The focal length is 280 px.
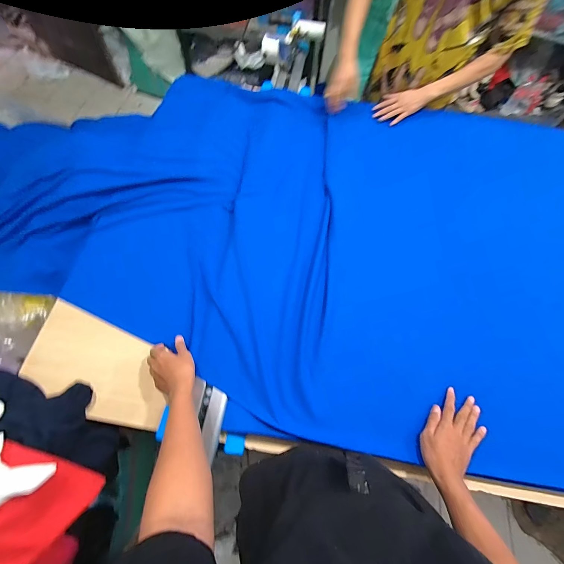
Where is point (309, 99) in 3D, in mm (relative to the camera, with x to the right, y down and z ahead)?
(101, -668, 1008)

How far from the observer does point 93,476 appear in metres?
0.58

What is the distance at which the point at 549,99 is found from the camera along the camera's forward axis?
1837mm

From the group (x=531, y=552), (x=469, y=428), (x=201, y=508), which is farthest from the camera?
(x=531, y=552)

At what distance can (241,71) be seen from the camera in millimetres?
1865

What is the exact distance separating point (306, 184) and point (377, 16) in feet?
4.49

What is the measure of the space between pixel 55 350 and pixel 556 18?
2603mm

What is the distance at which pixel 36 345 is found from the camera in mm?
657

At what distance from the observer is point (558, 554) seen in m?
1.11

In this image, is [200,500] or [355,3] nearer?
[200,500]

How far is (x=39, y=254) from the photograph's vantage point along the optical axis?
822 millimetres

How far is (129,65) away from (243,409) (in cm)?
256.7

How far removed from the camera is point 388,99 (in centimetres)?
97.9

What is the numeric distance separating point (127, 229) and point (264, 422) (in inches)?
26.03

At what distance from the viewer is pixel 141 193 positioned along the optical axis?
873 millimetres

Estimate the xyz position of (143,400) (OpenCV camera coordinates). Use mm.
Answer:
(-316, 270, 631)

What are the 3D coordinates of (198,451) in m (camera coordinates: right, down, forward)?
(-0.126, 0.255, 0.417)

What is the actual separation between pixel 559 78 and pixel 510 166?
1.56m

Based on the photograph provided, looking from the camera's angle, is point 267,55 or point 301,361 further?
point 267,55

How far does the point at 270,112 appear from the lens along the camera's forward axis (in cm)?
101.5

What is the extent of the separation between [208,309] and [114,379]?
0.875 ft

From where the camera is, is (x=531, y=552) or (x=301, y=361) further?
(x=531, y=552)

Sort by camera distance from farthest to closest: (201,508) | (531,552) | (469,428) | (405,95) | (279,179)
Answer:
(531,552), (405,95), (279,179), (469,428), (201,508)
